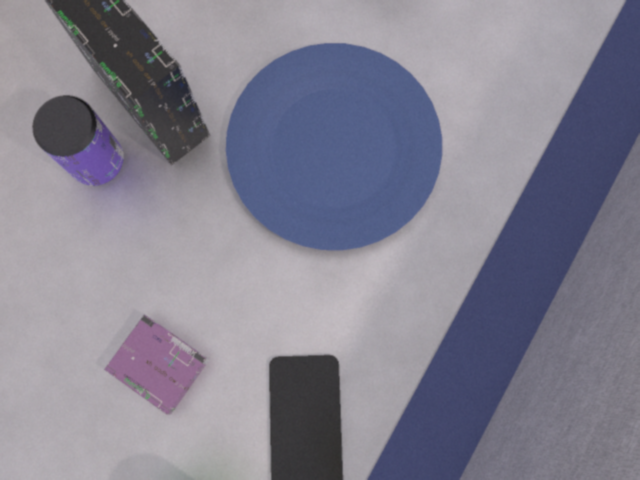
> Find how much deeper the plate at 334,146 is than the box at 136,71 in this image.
19.4 centimetres
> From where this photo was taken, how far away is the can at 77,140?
83.1 centimetres
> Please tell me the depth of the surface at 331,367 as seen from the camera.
89.7 centimetres
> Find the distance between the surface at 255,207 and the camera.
92.5 centimetres
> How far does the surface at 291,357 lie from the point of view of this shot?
89.9 centimetres
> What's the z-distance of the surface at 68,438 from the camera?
89.2 centimetres
